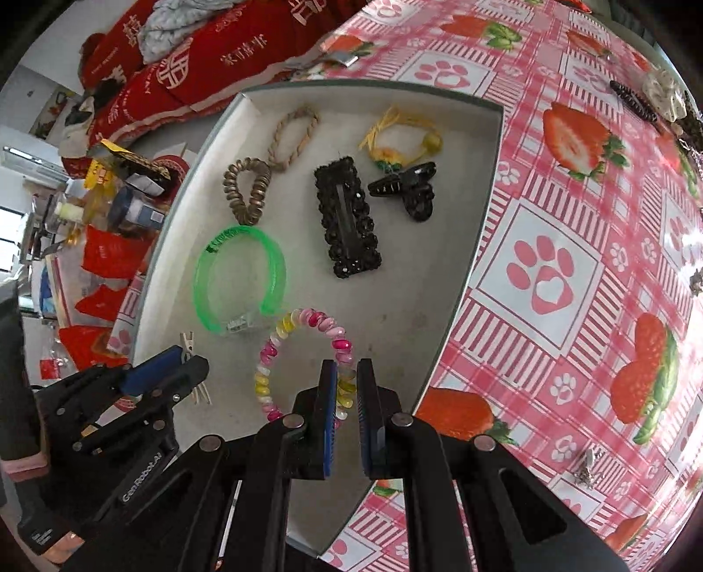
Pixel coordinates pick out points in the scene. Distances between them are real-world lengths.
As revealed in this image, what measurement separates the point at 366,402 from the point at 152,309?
0.20 meters

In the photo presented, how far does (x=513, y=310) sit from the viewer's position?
0.420 feet

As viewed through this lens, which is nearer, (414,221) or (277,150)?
(414,221)

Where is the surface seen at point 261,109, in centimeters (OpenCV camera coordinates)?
(-7.4, -17.2, 19.1)

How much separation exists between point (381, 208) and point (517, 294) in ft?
0.31

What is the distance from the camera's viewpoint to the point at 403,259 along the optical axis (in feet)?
0.48

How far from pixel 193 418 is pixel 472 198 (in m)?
0.26

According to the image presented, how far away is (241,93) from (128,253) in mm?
403

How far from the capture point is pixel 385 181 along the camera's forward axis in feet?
0.47

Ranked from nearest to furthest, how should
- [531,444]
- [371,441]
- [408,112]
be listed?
[371,441]
[531,444]
[408,112]

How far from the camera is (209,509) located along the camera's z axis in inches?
1.72

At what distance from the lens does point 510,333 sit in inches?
5.02

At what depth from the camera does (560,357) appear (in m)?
0.12

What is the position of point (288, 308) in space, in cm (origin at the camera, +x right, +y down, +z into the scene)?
(-3.4, 0.4, 16.2)

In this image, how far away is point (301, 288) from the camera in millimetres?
162

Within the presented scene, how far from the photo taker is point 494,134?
125 millimetres

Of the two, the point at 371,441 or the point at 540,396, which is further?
the point at 540,396
